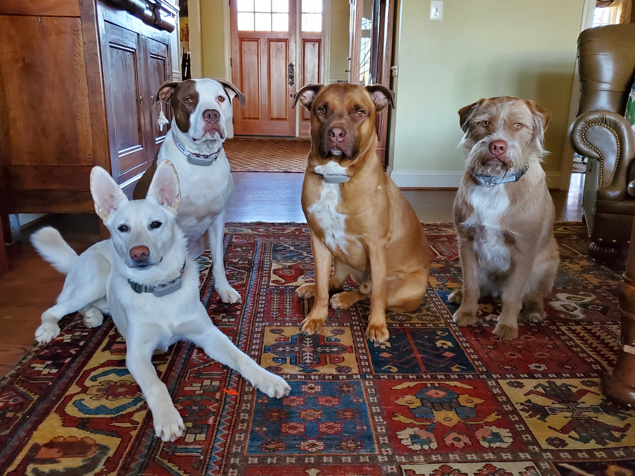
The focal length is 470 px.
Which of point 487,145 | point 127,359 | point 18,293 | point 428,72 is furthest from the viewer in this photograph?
point 428,72

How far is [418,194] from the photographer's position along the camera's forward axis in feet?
16.4

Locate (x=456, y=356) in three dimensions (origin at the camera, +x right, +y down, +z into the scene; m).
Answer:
(0.56, 0.47, 1.90)

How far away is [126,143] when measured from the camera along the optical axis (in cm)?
331

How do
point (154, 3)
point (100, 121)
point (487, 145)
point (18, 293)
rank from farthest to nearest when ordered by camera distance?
point (154, 3) > point (100, 121) > point (18, 293) > point (487, 145)

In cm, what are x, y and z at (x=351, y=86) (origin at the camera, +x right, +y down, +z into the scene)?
(14, -63, 195)

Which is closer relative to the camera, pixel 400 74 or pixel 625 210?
pixel 625 210

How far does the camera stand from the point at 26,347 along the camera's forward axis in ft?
6.20

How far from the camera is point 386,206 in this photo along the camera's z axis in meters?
2.02

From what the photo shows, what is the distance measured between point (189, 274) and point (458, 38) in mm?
4208

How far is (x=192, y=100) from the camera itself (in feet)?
7.81

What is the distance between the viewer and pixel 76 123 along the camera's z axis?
9.62 feet

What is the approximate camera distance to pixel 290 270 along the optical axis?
9.27 ft

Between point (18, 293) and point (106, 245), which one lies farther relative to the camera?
point (18, 293)

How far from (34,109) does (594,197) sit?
11.6ft

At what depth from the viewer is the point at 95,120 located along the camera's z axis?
294cm

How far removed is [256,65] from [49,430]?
916 cm

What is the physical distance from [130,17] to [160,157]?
158 centimetres

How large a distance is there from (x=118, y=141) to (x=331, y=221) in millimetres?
1877

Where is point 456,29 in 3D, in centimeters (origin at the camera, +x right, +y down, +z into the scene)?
(142, -213, 481)

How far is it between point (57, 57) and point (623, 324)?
3.18 m

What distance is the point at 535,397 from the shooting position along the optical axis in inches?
64.4

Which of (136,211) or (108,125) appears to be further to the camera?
(108,125)
